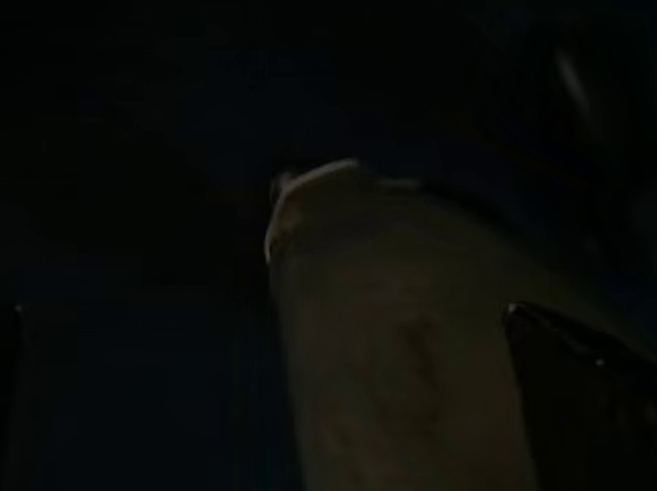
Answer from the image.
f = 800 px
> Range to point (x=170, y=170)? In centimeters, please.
58.6 centimeters
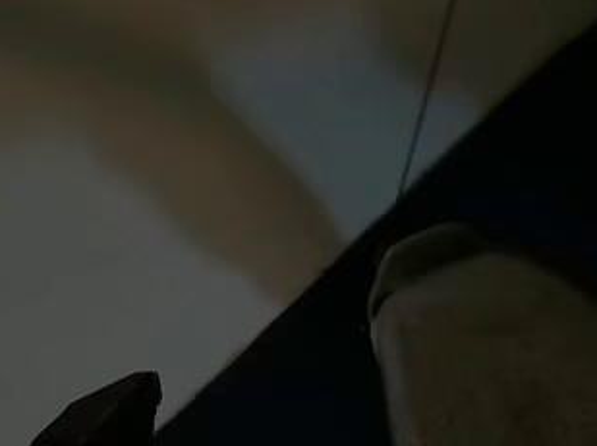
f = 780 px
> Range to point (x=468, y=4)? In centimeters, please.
63.3 centimeters
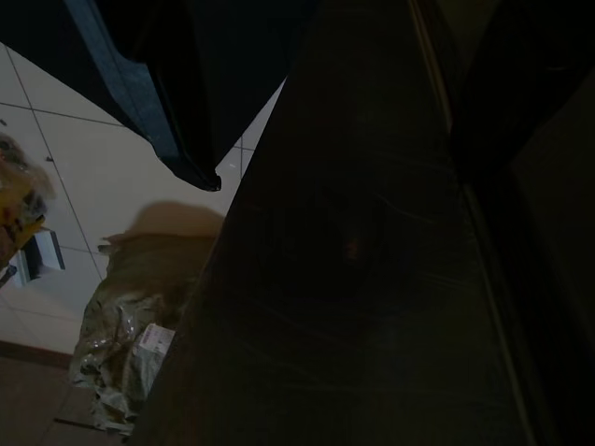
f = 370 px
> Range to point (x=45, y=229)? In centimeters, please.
119.4 centimeters
